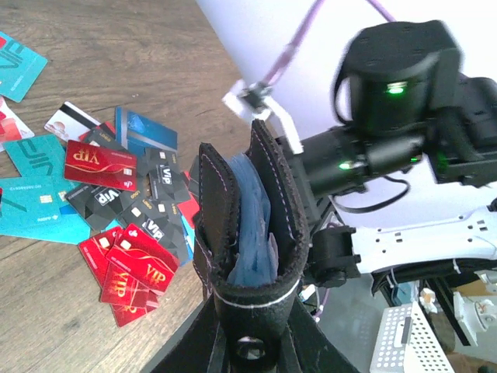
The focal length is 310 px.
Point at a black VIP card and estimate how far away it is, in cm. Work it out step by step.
Location: (168, 186)
Edge pixels: (159, 149), (172, 202)
Size in the image = sqrt((172 - 159)**2 + (202 - 149)**2) = 55 px
Real size ~ 8.6 cm
Depth = focal length * real size / size in the image = 310 * 8.6 / 55 = 48.5 cm
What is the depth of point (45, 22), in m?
0.41
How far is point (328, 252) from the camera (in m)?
0.47
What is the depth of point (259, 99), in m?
0.25
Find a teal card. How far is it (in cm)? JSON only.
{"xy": [21, 65], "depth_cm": 36.3}
